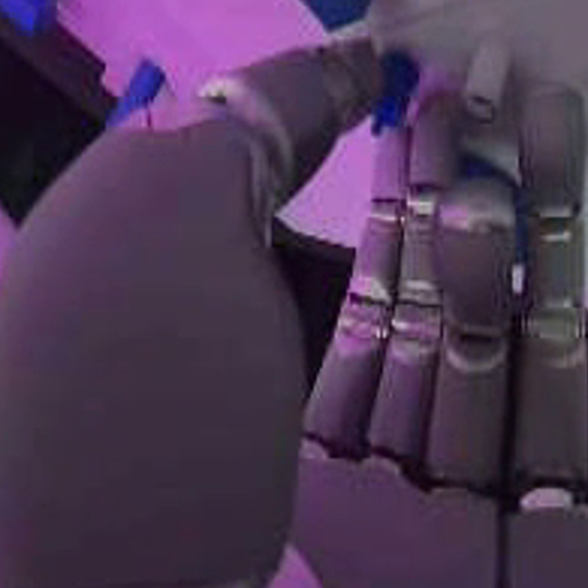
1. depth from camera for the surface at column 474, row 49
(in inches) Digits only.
3.6
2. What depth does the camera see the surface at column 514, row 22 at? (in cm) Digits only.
7.7
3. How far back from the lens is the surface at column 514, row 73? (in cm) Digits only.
9.0
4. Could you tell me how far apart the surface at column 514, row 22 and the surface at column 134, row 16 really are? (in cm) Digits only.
18.2
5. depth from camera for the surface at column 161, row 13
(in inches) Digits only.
6.4
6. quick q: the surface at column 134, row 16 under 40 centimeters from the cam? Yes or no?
Yes.
